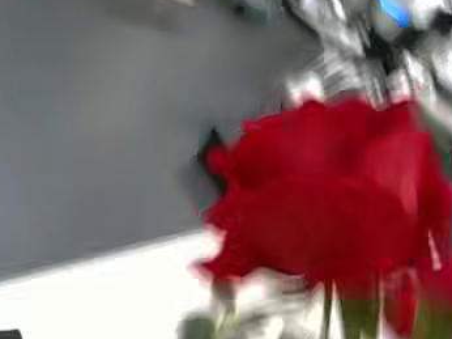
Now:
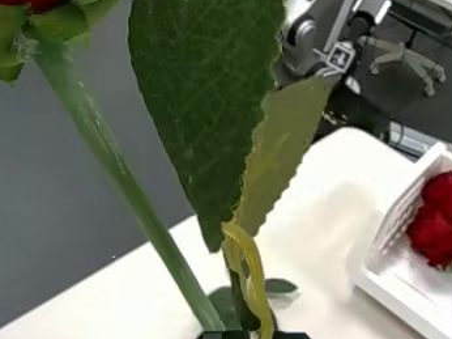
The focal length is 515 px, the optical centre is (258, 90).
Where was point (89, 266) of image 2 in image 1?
hidden
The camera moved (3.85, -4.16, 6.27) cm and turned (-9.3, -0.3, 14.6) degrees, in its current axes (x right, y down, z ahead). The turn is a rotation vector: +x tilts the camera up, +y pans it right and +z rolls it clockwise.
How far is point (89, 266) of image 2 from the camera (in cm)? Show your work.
Same point in image 1: hidden, so can't triangulate
Depth by eye ≈ 153.3 cm
